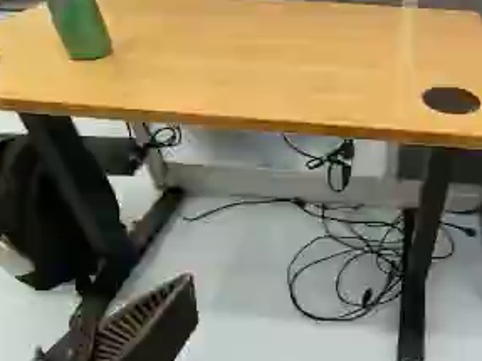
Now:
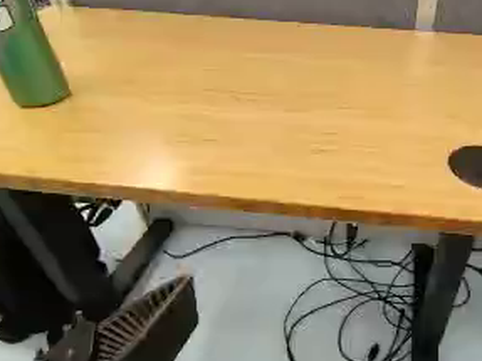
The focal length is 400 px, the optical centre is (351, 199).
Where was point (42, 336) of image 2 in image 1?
[70, 284]
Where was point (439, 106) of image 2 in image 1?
[418, 61]
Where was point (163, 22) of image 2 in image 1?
[181, 0]
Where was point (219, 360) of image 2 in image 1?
[231, 302]
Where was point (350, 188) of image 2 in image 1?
[344, 114]
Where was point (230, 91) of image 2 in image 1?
[245, 50]
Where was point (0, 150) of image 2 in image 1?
[64, 89]
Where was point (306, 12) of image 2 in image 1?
out of view
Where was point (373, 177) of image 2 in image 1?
[363, 107]
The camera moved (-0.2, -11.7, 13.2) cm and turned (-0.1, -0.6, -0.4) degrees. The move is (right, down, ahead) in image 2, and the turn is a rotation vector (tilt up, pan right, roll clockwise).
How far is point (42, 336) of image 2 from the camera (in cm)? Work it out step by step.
Same point in image 1: (70, 284)
Lens distortion: small
Without the rotation = (70, 284) rotated by (0.1, 0.6, 0.4) degrees = (76, 281)
Shift in y = 281 - 336 = -55 px
Pixels from centre = 281 - 199 = 82 px
Depth = (focal length · move down - pixels from centre · move ahead) / shift = (400 · (-11.7) - 82 · 13.2) / (-55) = (-4680 - 1082.4) / (-55) = -5762.4 / (-55) = 104.8 cm
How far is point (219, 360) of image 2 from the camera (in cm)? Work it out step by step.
Same point in image 1: (231, 302)
Lens distortion: small
Without the rotation = (231, 302) rotated by (0.1, 0.6, 0.4) degrees = (235, 300)
Shift in y = 300 - 360 = -60 px
Pixels from centre = 300 - 199 = 101 px
Depth = (focal length · move down - pixels from centre · move ahead) / shift = (400 · (-11.7) - 101 · 13.2) / (-60) = (-4680 - 1333.2) / (-60) = -6013.2 / (-60) = 100.2 cm
